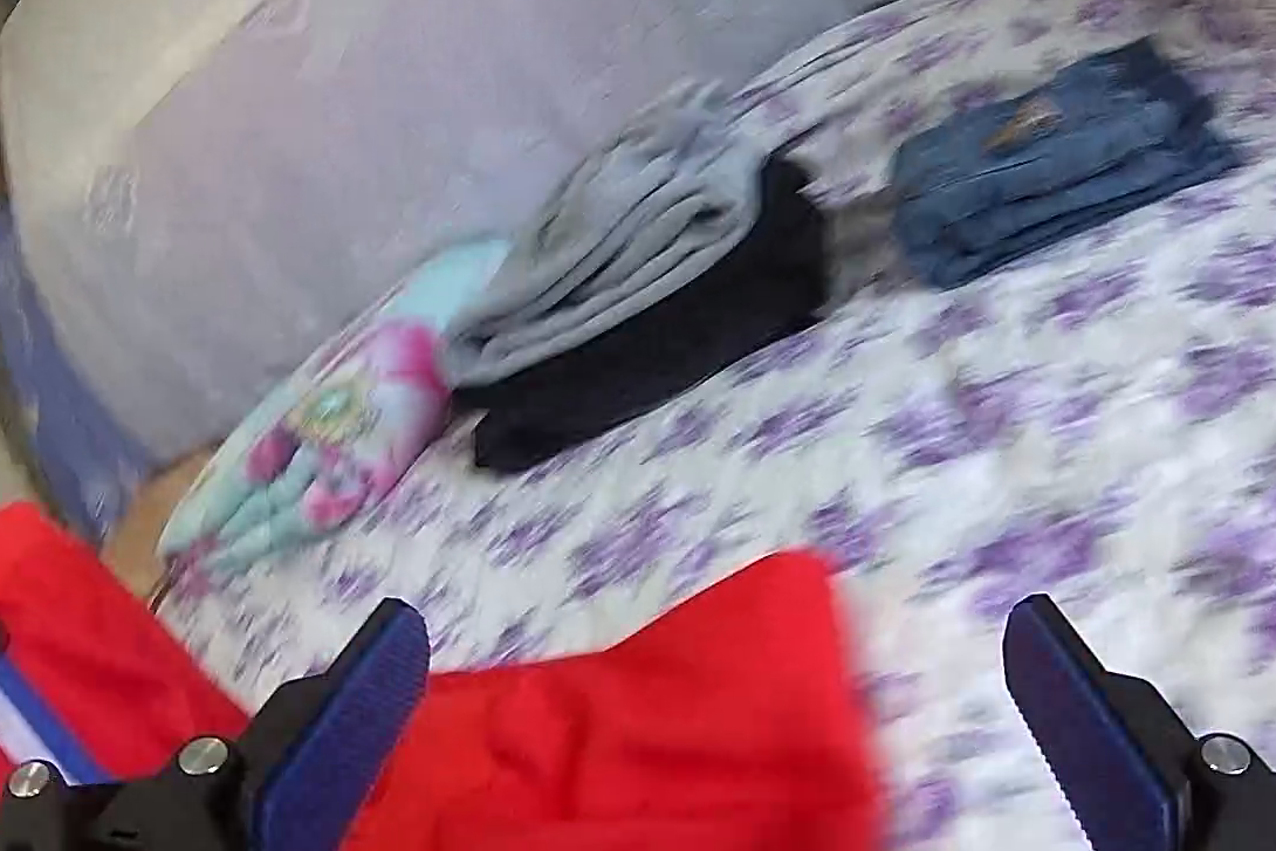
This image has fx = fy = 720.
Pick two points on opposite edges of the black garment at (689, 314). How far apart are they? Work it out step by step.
Physical span: about 29.0 cm
Edges: (487, 467), (821, 215)
Span in pixels = sqrt((821 - 487)^2 + (467 - 215)^2) = 418 px
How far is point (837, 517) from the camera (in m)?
0.267
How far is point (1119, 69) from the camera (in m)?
0.393
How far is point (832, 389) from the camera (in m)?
0.364
